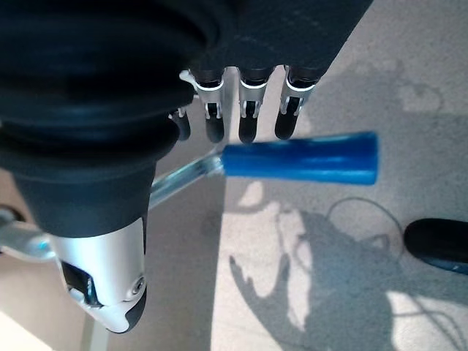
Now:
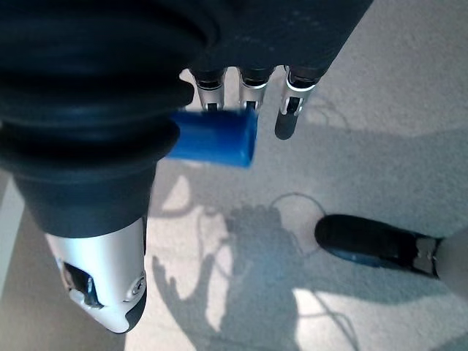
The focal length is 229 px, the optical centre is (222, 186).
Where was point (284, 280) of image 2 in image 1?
[370, 291]
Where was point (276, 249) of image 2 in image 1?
[359, 257]
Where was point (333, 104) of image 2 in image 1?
[416, 97]
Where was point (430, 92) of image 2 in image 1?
out of view
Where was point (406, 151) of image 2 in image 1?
out of view
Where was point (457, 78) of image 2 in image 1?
out of view
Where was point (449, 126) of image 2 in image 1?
out of view
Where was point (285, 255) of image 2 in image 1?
[370, 264]
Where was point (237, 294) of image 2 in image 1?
[318, 302]
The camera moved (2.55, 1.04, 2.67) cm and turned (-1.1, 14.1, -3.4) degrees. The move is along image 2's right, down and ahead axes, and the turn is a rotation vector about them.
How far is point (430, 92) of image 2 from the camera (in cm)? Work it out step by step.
In image 1: out of view, so can't triangulate
Depth by eye ≈ 41.2 cm
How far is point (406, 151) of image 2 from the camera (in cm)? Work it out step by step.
In image 1: out of view, so can't triangulate
Depth by eye ≈ 40.5 cm
